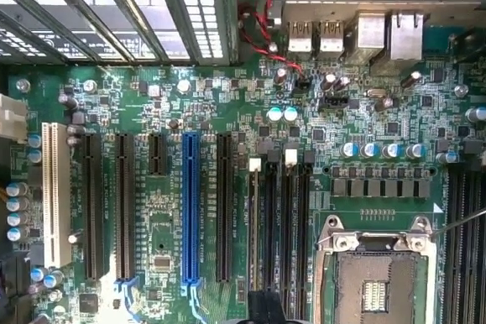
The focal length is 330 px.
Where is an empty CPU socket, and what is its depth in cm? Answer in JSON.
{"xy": [373, 289], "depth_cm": 20.7}
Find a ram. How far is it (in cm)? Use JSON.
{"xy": [257, 238], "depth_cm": 20.7}
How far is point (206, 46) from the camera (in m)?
0.174
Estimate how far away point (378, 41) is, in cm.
17.4
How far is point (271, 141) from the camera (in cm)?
20.4
